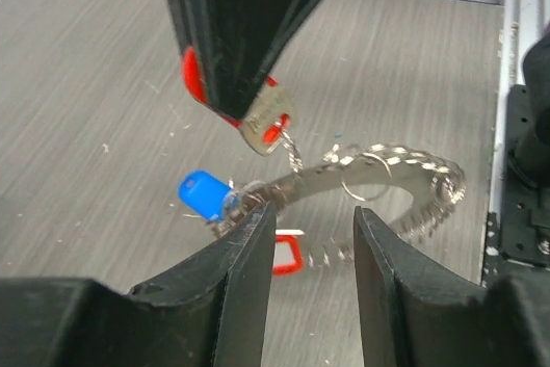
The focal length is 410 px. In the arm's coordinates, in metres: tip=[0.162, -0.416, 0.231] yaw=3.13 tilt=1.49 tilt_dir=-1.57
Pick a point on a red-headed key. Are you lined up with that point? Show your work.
Red-headed key: at (258, 113)
Spot straight below the gripper: (334, 339)
Gap right in the picture ≈ -0.017 m
Gap up in the picture ≈ 0.024 m
Picture right, in the arm's axes = (cos(yaw), sin(yaw)) = (cos(3.13), sin(3.13)) = (-1.000, 0.012)
Picture up, in the arm's axes = (-sin(yaw), cos(yaw)) = (-0.012, -1.000)
Move = gap right × picture right + gap up × picture up = -0.017 × (-1.000, 0.012) + 0.024 × (-0.012, -1.000) = (0.017, -0.024) m
New position = tip + move = (0.162, -0.416) + (0.017, -0.024) = (0.179, -0.440) m
Length of the move = √(0.017² + (-0.024)²) = 0.029 m
Lined up (within 0.02 m)? 0.029 ≥ 0.02, so no
